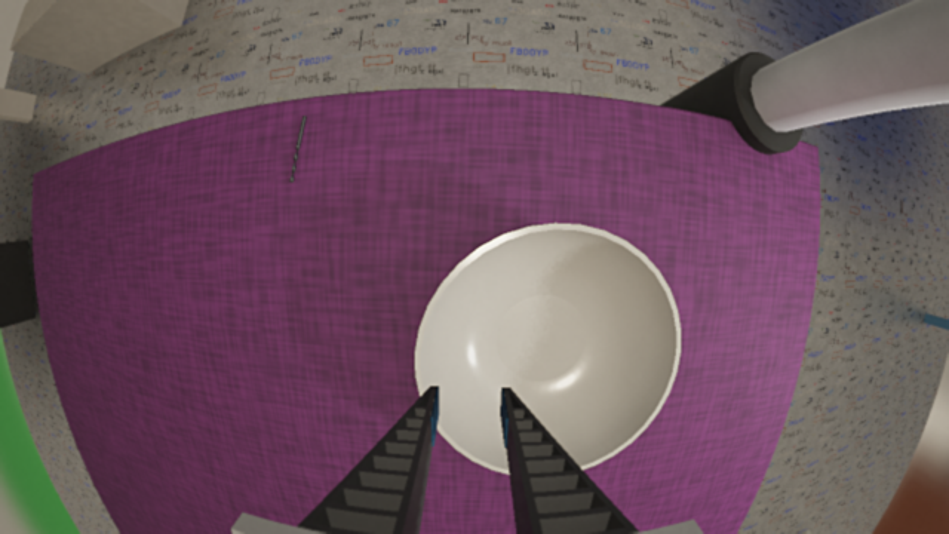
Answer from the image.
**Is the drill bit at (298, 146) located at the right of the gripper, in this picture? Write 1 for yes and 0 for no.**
0

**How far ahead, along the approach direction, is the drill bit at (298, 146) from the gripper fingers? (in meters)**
0.129 m

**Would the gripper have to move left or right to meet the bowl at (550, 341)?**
Right

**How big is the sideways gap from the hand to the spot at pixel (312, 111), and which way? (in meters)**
0.117 m left

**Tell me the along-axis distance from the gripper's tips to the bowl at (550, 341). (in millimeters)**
124 mm

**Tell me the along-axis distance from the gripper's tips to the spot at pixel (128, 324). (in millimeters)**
132 mm

